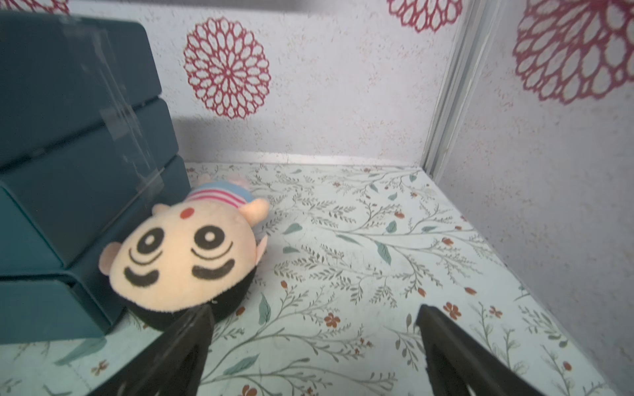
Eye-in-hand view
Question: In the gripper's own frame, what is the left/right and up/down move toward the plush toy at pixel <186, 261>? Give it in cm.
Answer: In the gripper's own frame, pointing the fingers straight at the plush toy at pixel <186, 261> calls for a shift of 10.1 cm left and 3.2 cm down.

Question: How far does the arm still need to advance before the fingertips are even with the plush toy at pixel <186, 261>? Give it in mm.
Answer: Around 68 mm forward.

